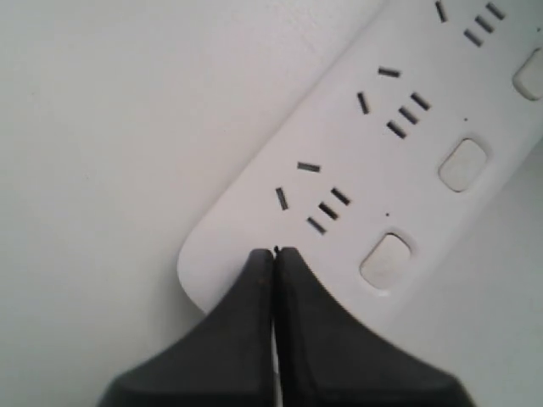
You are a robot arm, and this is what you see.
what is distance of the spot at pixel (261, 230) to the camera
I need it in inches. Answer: 5.2 in.
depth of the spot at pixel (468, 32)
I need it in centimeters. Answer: 14.1 cm.
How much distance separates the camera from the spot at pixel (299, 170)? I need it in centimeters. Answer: 13.4 cm.
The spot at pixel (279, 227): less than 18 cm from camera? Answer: Yes.
